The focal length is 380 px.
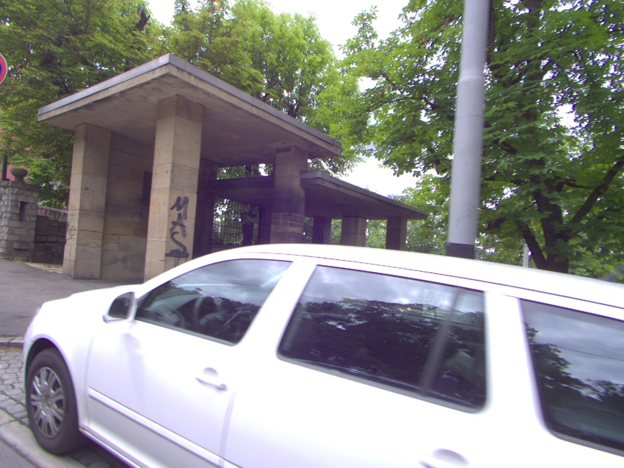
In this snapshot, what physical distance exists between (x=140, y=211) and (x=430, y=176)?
996 centimetres

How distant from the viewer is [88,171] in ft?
24.6

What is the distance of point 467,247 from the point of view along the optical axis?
3396 millimetres

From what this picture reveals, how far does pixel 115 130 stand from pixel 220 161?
2739 mm

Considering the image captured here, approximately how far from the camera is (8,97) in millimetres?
8549

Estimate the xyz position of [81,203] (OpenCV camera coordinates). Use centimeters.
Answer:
(-456, -58, 742)

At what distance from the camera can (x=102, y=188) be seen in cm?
773

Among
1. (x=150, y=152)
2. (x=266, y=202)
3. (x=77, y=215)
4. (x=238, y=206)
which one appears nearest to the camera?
(x=77, y=215)

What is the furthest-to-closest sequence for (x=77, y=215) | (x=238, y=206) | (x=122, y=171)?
(x=238, y=206)
(x=122, y=171)
(x=77, y=215)

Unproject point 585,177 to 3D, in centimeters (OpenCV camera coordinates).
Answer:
(726, -145, 1064)

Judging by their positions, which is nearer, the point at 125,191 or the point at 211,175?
the point at 125,191

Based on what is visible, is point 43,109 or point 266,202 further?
point 266,202

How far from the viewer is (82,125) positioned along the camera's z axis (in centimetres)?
752

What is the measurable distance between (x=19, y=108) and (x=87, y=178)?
3340mm

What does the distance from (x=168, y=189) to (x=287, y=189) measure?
9.57ft

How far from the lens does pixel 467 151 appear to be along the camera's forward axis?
346cm

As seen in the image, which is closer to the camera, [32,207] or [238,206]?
[32,207]

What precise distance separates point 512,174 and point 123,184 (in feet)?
26.8

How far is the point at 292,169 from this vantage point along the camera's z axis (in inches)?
317

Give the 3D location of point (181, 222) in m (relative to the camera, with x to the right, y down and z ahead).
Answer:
(-2.00, -0.17, 5.79)

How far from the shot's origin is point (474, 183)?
3.43 metres

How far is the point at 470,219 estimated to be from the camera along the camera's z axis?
3.42 meters

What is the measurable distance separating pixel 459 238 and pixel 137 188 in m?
7.43
